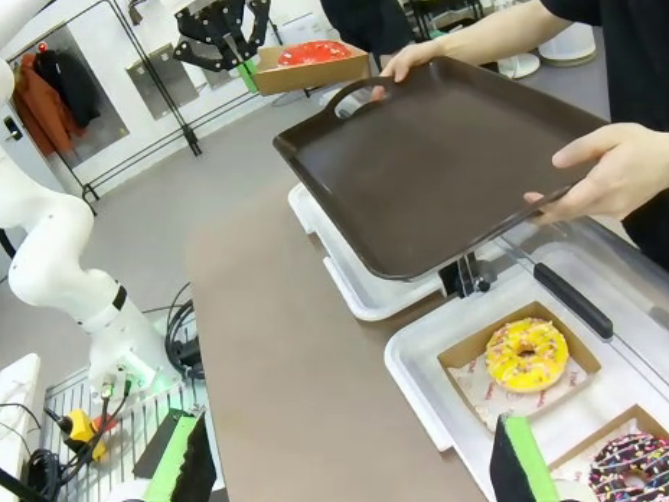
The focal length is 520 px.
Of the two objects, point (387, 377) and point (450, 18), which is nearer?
point (387, 377)

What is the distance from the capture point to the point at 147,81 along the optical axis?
3.800m

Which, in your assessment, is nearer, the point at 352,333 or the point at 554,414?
the point at 554,414

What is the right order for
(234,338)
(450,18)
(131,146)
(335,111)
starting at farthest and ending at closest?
(131,146) > (450,18) > (234,338) > (335,111)

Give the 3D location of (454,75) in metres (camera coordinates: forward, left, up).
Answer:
(0.691, -0.167, 0.245)

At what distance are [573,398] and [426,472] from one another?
0.177m

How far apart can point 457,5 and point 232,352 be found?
9.983 feet

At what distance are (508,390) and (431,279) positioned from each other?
21.2 cm

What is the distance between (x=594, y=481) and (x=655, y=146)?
0.980ft

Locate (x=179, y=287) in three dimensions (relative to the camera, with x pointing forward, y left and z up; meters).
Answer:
(2.512, 0.766, -0.178)

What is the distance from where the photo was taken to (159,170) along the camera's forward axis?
394.6 centimetres

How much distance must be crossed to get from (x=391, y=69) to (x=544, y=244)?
32.3 cm

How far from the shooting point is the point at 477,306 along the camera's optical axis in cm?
64.4

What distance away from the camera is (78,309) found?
2.937 ft

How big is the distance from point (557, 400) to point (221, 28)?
532 millimetres

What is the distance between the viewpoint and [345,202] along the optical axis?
0.592 meters

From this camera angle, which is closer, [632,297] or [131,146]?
[632,297]

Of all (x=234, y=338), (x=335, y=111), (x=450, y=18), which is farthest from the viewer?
(x=450, y=18)

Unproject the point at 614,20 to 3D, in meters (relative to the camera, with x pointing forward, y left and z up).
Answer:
(0.503, -0.322, 0.268)

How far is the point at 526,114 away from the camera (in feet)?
1.902

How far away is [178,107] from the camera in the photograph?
3.965 metres

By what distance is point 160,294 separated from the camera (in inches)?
99.76

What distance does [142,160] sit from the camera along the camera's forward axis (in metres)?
4.055
